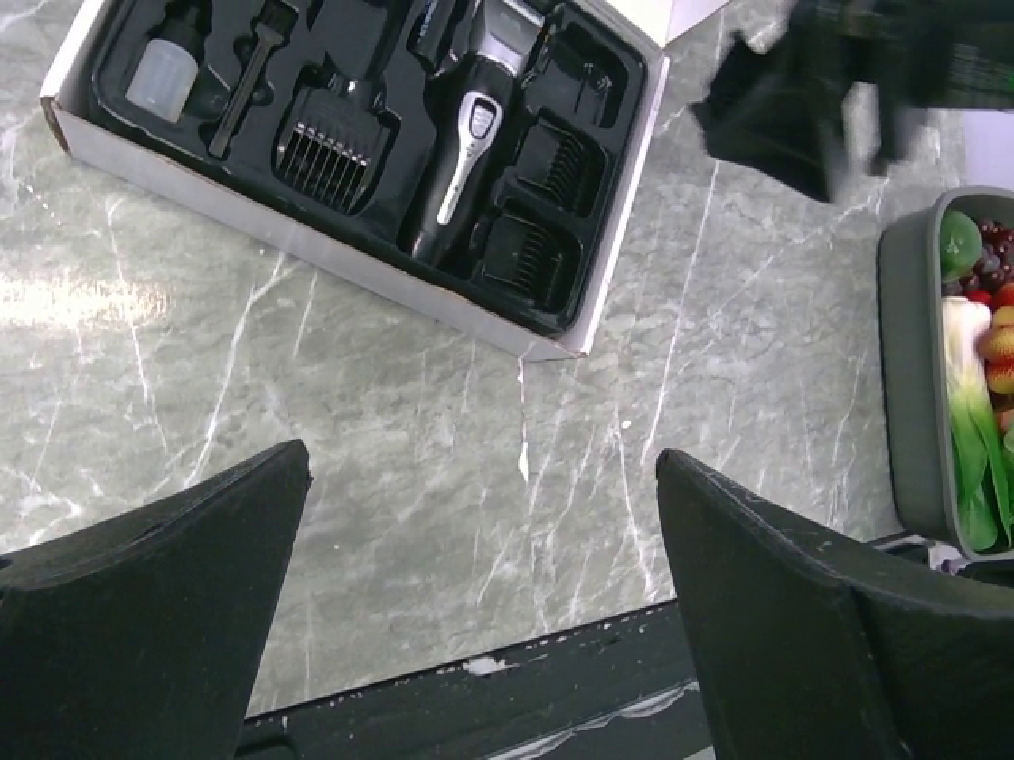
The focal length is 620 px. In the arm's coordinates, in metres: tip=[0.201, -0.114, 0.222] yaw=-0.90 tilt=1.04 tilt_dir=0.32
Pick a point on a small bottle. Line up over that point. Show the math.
Small bottle: pixel (163, 79)
Going straight down, the gripper lands at: (296, 437)
Gap right in the image ≈ -0.072 m
Gap up in the image ≈ 0.153 m
Image right, in the arm's axes = (cos(yaw), sin(yaw)) = (cos(-0.90), sin(-0.90)) = (0.622, -0.783)
Image up, in the arm's axes = (-sin(yaw), cos(yaw)) = (0.783, 0.622)
Move = gap right × image right + gap up × image up = -0.072 × (0.622, -0.783) + 0.153 × (0.783, 0.622) = (0.075, 0.152) m
New position = tip + move = (0.201, -0.114) + (0.075, 0.152) = (0.276, 0.038) m
Length of the move = √(0.075² + 0.152²) = 0.169 m
Already lined up (within 0.02 m)? 0.169 ≥ 0.02, so no
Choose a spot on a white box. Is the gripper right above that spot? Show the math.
White box: pixel (645, 22)
Going straight down, the gripper lands at: (296, 437)
Gap right in the image ≈ 0.189 m
Gap up in the image ≈ 0.260 m
Image right, in the arm's axes = (cos(yaw), sin(yaw)) = (cos(-0.90), sin(-0.90)) = (0.622, -0.783)
Image up, in the arm's axes = (-sin(yaw), cos(yaw)) = (0.783, 0.622)
Move = gap right × image right + gap up × image up = 0.189 × (0.622, -0.783) + 0.260 × (0.783, 0.622) = (0.321, 0.014) m
New position = tip + move = (0.201, -0.114) + (0.321, 0.014) = (0.522, -0.100) m
Length of the move = √(0.321² + 0.014²) = 0.321 m
Lined up (within 0.02 m)? 0.321 ≥ 0.02, so no
